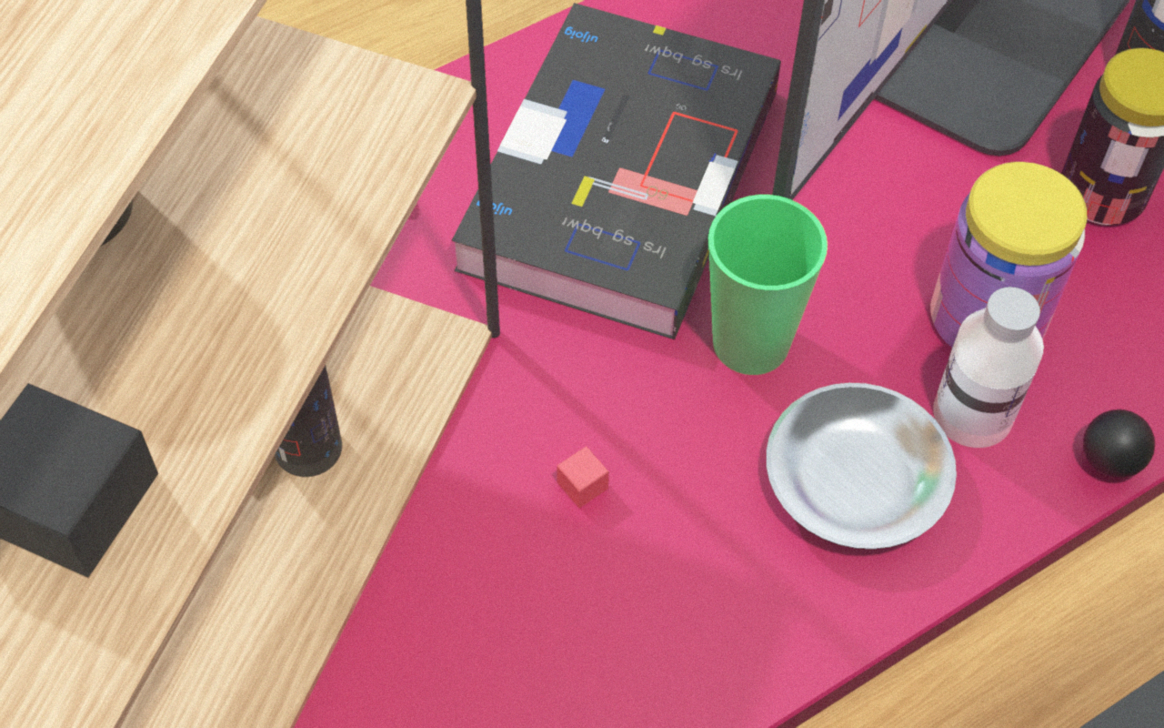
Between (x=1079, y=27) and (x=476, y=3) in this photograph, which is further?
(x=1079, y=27)

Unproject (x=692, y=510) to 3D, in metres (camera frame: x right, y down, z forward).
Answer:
(0.068, 0.090, 1.061)

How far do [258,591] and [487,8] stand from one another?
5.217ft

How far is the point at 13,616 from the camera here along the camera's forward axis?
75.8cm

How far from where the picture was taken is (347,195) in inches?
34.89

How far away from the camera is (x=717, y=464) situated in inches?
42.47

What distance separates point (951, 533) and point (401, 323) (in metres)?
0.375

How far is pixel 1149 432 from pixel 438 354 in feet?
1.464

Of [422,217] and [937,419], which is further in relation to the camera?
[422,217]

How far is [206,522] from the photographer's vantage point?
30.84 inches

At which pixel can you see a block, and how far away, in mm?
(68, 479), 749 mm

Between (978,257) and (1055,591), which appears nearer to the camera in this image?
(978,257)

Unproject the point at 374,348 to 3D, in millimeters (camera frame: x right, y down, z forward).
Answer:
(-135, -10, 1116)

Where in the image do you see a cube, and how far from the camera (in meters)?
(582, 477), 1.047 meters

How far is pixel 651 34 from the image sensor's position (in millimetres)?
1229

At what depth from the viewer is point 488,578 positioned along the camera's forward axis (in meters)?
1.035

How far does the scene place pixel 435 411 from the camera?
109.0cm

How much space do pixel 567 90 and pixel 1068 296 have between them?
0.369m

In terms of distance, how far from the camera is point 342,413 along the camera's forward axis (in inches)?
42.87
